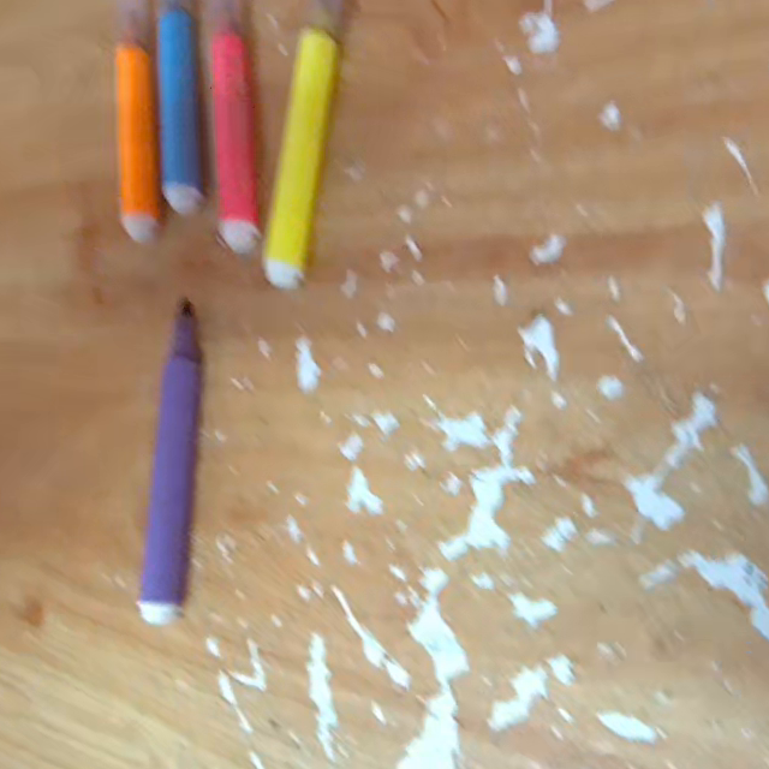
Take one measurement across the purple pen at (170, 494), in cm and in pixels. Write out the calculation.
Real size ≈ 12.4 cm
Endpoints: (160, 623), (187, 302)
Size in pixels = √((187 − 160)² + (623 − 302)²) = 322 px
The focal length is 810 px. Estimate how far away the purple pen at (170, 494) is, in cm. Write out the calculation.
Distance = focal length × real size / size in pixels = 810 × 12.4 / 322 = 31.2 cm
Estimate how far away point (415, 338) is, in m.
0.285
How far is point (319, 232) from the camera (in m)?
0.321
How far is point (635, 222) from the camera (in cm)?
25.0
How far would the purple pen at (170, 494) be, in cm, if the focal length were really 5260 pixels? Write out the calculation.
Distance = focal length × real size / size in pixels = 5260 × 12.4 / 322 = 202.6 cm
